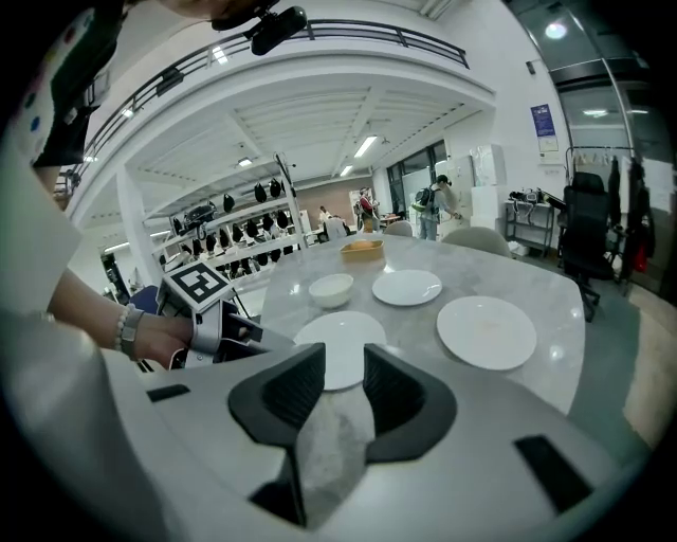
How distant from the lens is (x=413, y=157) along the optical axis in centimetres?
401.5

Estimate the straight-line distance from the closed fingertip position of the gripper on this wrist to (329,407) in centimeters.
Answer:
11.7

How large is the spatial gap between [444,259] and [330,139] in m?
3.698

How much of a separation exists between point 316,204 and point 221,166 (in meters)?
2.741

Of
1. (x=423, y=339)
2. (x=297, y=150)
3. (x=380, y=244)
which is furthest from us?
(x=297, y=150)

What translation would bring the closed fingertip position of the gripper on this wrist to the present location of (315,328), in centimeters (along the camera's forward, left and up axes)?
(17.0, 4.6, -6.5)

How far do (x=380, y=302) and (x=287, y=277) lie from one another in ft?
1.300

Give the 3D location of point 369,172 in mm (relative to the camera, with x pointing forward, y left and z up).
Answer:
(4534, -777, 2895)

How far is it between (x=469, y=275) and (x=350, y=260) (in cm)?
38.7

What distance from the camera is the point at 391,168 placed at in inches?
182.74

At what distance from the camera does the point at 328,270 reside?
1.875 feet

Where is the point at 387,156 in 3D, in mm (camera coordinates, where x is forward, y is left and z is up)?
(4307, -1334, 3380)

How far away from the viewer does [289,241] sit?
5.079 ft

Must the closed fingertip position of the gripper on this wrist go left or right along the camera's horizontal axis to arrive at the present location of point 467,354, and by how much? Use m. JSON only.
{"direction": "right", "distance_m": 0.161}

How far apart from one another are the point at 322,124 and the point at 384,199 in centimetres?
304.4

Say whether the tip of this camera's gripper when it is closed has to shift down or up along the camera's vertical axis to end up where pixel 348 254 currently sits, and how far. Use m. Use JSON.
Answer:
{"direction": "up", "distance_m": 0.090}

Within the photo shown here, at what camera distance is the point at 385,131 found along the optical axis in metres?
2.945

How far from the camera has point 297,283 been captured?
20.28 inches

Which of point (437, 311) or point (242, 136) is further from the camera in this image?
point (242, 136)

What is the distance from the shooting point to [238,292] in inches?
61.77

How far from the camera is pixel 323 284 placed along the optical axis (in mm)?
376

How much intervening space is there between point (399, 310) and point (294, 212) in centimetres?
143.2

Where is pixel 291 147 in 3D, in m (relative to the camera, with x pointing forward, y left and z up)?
(2.864, 1.147, 2.508)

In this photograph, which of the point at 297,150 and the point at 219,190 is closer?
the point at 219,190

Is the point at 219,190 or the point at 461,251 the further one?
the point at 219,190

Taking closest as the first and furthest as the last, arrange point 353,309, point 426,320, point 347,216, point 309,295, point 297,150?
1. point 426,320
2. point 353,309
3. point 309,295
4. point 297,150
5. point 347,216

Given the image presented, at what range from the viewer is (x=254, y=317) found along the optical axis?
1.686m
